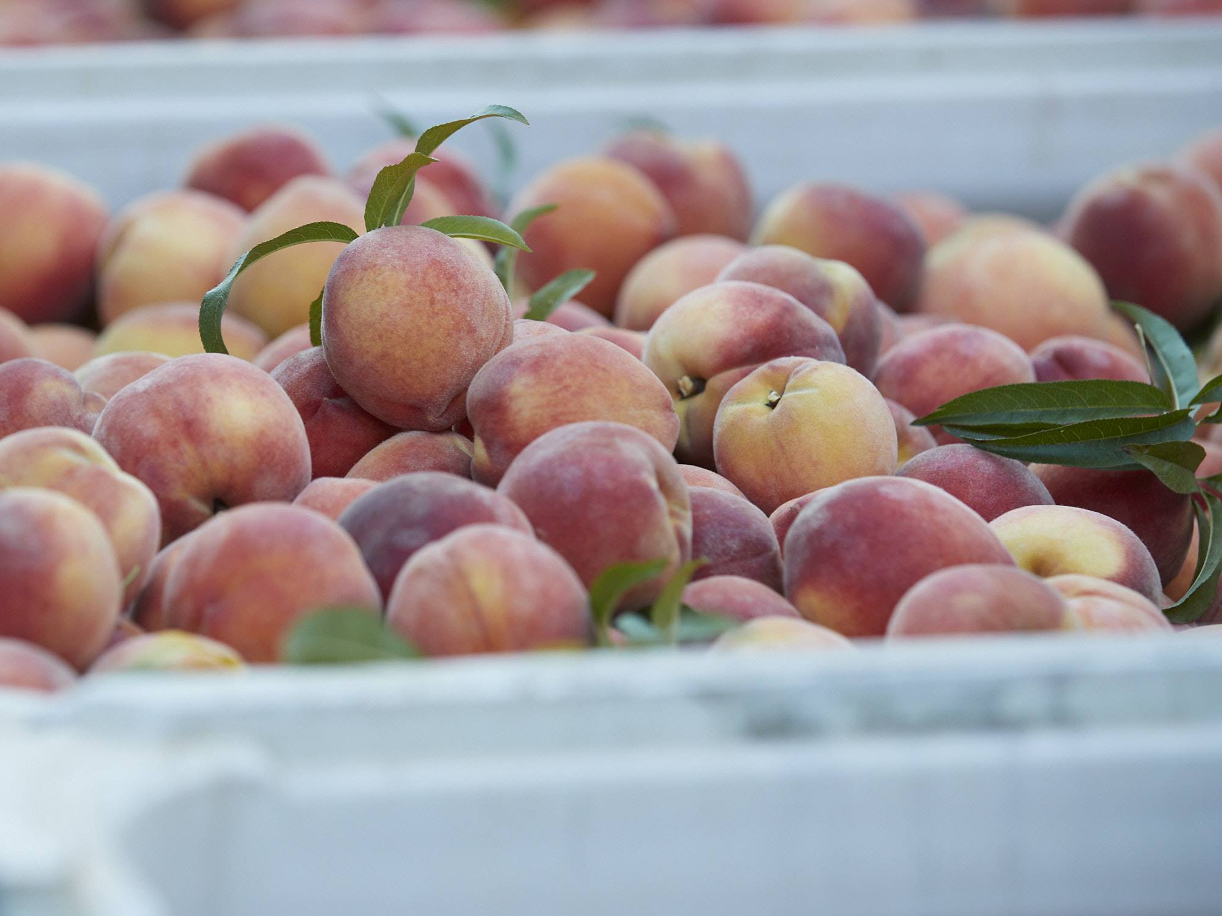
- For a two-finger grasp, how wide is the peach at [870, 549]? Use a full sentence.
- The span of the peach at [870, 549] from edge to edge is 7.0 centimeters.
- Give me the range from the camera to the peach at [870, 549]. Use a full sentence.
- The image puts the peach at [870, 549] at a depth of 80.7 centimeters.
